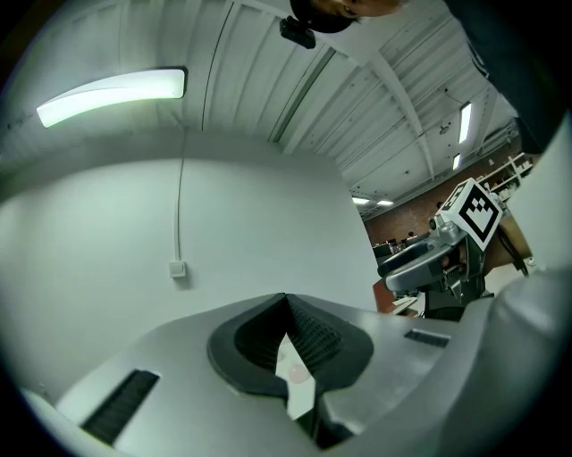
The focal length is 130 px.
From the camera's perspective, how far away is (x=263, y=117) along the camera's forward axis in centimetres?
114.7

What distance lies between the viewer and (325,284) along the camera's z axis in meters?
1.090

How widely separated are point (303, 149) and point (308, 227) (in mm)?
1185

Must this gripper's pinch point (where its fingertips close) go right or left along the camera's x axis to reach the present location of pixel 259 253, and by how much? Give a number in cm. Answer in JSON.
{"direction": "left", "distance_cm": 19.3}

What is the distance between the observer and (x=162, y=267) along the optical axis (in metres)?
0.600

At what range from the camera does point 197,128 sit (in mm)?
1015

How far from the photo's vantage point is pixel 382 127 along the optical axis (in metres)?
1.455

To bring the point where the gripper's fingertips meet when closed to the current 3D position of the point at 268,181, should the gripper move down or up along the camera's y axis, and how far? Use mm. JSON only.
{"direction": "up", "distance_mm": 482}

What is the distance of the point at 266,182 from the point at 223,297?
0.976 metres

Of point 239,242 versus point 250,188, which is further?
point 250,188

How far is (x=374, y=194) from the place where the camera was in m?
3.792

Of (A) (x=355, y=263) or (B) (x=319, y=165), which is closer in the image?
(A) (x=355, y=263)

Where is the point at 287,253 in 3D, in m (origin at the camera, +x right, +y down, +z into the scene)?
(0.010, 0.200, 1.025)

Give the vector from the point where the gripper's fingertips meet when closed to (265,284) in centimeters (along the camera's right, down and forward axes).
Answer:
(-14.4, 32.6, 75.4)

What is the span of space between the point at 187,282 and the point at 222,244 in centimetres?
32.0

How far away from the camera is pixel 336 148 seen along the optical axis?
179.4cm

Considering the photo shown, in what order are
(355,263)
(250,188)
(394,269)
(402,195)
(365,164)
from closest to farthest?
(394,269)
(250,188)
(355,263)
(365,164)
(402,195)

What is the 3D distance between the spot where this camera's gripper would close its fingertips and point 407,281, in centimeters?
15.3

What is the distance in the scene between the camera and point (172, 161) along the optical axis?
821mm

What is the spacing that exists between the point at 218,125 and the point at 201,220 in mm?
1018

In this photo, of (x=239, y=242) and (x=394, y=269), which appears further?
(x=239, y=242)

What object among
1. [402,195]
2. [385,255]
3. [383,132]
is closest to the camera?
[383,132]

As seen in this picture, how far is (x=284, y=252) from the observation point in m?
1.019

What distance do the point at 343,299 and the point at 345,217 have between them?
0.942 m

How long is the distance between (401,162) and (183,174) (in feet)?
12.922

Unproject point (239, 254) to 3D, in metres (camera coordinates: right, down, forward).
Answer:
(-0.304, 0.177, 0.856)

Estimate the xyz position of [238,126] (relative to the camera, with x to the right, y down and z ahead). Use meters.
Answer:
(-0.495, -1.056, 1.159)
